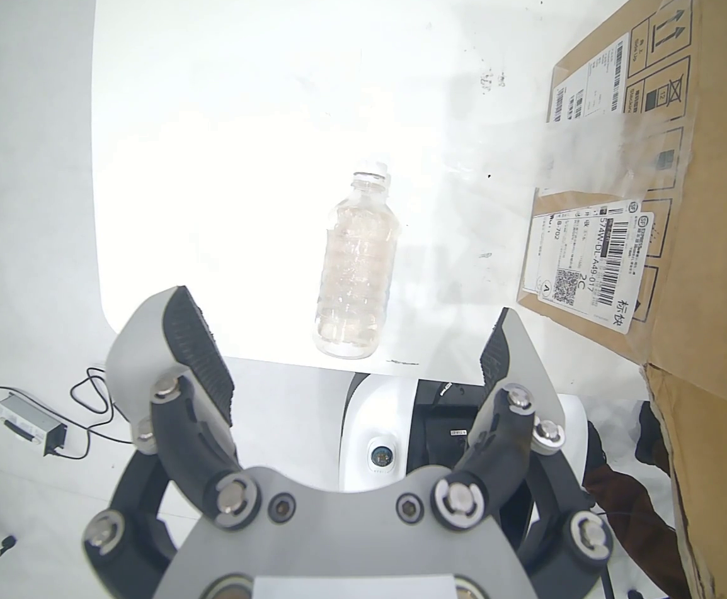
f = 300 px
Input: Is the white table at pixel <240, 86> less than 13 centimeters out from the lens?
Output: No.
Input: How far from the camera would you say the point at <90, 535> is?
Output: Somewhere near 6.0 centimeters.
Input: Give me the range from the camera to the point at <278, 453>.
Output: Close to 108.4 centimeters.
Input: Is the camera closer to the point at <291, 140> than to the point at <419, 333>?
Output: Yes.
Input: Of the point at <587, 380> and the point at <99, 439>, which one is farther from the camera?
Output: That would be the point at <99, 439>.
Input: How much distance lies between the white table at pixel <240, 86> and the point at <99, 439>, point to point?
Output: Around 143.3 centimeters.
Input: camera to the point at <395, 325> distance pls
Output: The camera is 33.7 centimeters from the point at <395, 325>.
